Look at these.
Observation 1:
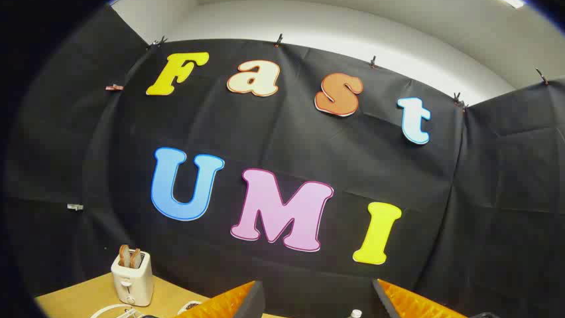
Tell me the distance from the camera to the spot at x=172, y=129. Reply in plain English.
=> The scene depth at the spot at x=172, y=129 is 91.5 cm.
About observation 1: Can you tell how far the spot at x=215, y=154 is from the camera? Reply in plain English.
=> The depth of the spot at x=215, y=154 is 87.9 cm.
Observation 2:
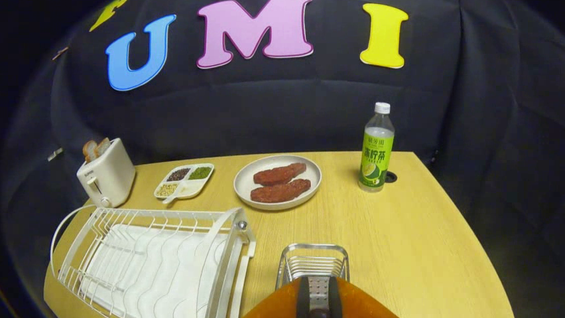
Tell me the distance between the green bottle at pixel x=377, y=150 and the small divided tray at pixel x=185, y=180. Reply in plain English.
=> The distance from the green bottle at pixel x=377, y=150 to the small divided tray at pixel x=185, y=180 is 49.1 cm.
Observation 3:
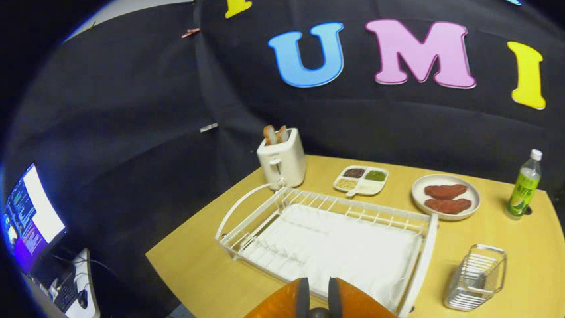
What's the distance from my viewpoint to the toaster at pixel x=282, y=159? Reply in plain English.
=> The range from the camera to the toaster at pixel x=282, y=159 is 66.1 cm.
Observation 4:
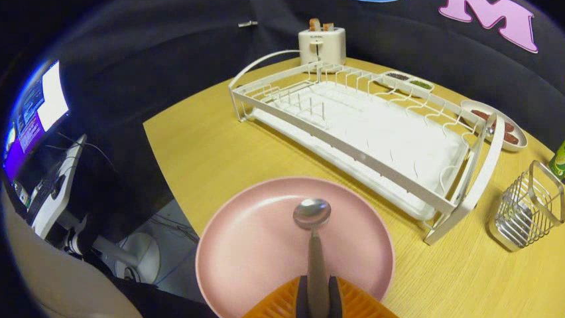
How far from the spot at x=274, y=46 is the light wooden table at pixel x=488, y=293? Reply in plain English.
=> The light wooden table at pixel x=488, y=293 and the spot at x=274, y=46 are 125.4 cm apart.
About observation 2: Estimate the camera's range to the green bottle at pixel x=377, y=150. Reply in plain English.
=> Measured from the camera, the green bottle at pixel x=377, y=150 is 39.2 cm away.
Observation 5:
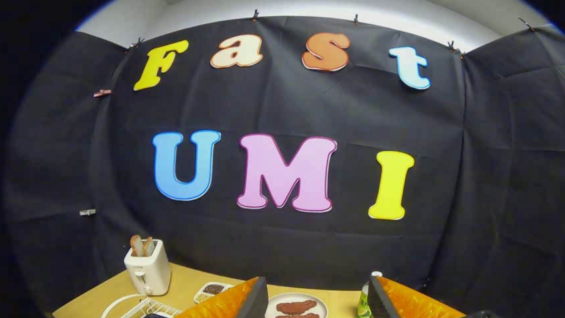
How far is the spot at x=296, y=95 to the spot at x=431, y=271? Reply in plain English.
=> The spot at x=431, y=271 lies at a distance from the spot at x=296, y=95 of about 108.8 cm.
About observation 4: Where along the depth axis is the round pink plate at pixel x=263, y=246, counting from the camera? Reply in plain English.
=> The distance between the lens and the round pink plate at pixel x=263, y=246 is 21.5 cm.
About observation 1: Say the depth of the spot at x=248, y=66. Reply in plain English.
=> The depth of the spot at x=248, y=66 is 101.2 cm.
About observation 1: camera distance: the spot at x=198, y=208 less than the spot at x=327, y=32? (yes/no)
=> Yes
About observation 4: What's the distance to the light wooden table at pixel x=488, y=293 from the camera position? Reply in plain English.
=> Looking through the camera, the light wooden table at pixel x=488, y=293 is about 10.5 cm away.
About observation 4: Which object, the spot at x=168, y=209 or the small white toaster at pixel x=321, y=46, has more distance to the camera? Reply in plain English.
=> Between the spot at x=168, y=209 and the small white toaster at pixel x=321, y=46, the greater distance from the camera belongs to the spot at x=168, y=209.
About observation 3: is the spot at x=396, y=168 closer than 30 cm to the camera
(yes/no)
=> No
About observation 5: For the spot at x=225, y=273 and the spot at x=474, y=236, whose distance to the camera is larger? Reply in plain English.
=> Between the spot at x=225, y=273 and the spot at x=474, y=236, the greater distance from the camera belongs to the spot at x=225, y=273.
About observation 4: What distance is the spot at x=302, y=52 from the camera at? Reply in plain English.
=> The distance between the lens and the spot at x=302, y=52 is 55.7 cm.
